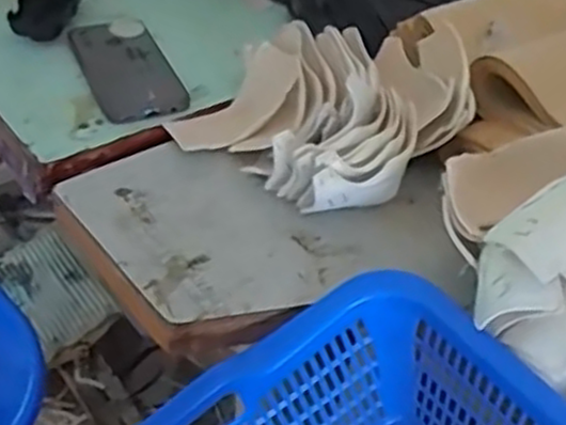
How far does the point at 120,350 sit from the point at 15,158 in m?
0.730

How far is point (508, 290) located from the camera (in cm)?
50.5

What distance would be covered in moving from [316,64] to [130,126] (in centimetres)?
17.4

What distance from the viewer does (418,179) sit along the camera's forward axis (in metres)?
0.661

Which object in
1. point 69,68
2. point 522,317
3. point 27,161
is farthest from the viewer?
point 69,68

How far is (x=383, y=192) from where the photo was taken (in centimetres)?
61.3

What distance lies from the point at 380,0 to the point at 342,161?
0.905 ft

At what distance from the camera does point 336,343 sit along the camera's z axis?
0.565m

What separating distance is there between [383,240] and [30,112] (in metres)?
0.326

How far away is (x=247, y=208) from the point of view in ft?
2.059

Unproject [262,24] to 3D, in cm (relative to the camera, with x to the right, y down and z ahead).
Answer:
(-2.1, -19.5, 81.3)

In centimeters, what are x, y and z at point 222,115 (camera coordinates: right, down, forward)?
(-5.4, -8.7, 70.5)

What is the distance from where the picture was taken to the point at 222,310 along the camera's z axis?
0.548 meters

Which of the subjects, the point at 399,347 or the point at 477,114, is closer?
the point at 399,347

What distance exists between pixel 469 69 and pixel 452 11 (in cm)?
7.7

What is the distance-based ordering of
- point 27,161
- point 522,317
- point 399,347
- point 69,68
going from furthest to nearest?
point 69,68 → point 27,161 → point 399,347 → point 522,317

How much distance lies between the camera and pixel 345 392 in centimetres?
60.5

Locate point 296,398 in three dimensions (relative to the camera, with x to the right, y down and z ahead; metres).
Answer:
(0.010, 0.136, 0.570)

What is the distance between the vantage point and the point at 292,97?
0.680 m

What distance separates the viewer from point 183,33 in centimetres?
81.3

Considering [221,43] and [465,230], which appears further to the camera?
[221,43]

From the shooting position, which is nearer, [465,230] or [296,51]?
[465,230]

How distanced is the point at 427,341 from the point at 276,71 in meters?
0.274
